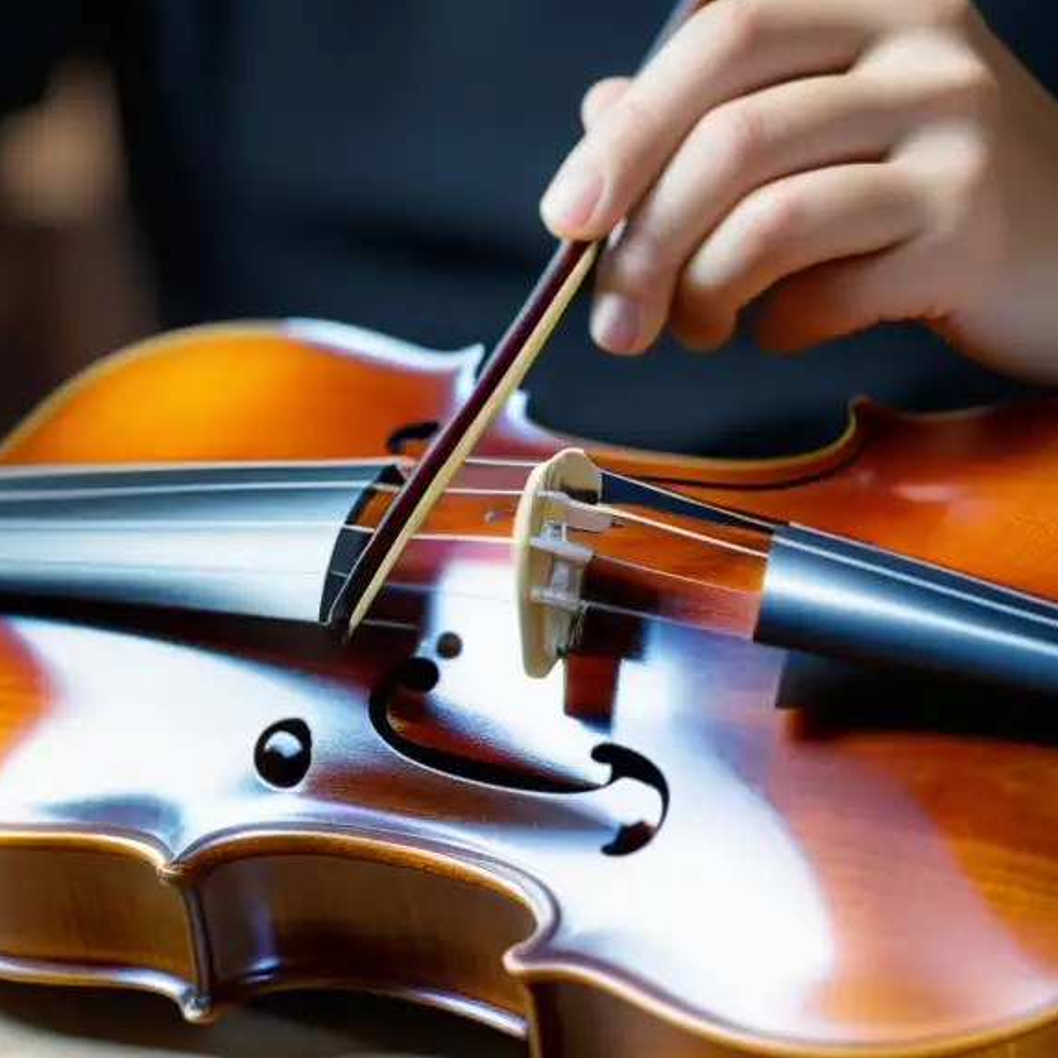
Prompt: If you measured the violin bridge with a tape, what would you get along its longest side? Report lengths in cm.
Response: 4.3 cm

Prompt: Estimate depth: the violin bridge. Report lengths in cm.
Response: 50.9 cm

